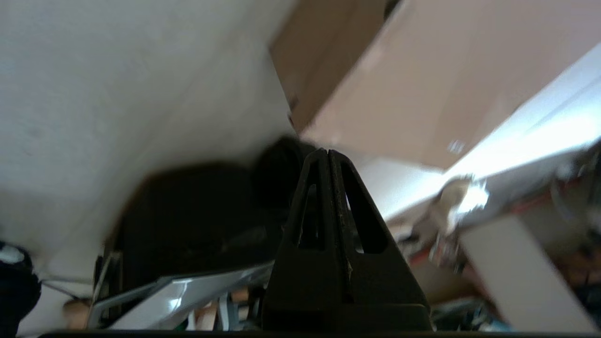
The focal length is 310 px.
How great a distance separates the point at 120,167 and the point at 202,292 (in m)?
0.262

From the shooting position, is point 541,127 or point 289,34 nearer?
point 289,34

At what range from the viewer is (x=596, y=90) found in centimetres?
80.8

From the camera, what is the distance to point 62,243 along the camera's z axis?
66.1 cm

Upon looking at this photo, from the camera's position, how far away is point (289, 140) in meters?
0.584

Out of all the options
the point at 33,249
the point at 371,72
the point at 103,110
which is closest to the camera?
the point at 371,72

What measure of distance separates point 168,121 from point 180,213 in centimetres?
15.5

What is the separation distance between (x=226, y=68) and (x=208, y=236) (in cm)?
26.5

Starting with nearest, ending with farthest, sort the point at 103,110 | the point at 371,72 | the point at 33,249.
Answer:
the point at 371,72
the point at 103,110
the point at 33,249

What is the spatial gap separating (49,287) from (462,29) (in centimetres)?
104.3

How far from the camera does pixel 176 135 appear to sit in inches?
20.03

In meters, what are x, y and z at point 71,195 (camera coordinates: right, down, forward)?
(-0.424, 0.042, 0.560)

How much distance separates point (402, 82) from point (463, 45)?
2.98 inches

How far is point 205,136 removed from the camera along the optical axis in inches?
20.80

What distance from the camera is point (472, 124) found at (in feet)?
1.528

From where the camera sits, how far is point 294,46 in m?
0.389

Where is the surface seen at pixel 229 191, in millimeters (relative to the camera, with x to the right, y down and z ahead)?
(-130, 34, 562)

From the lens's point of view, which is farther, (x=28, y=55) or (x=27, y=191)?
(x=27, y=191)

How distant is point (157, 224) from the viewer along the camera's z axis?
0.502 m

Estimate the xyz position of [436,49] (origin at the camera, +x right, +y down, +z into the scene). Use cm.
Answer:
(14.7, -13.3, 32.4)

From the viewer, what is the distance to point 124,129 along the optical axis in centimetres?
47.4

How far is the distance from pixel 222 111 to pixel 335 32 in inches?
9.35
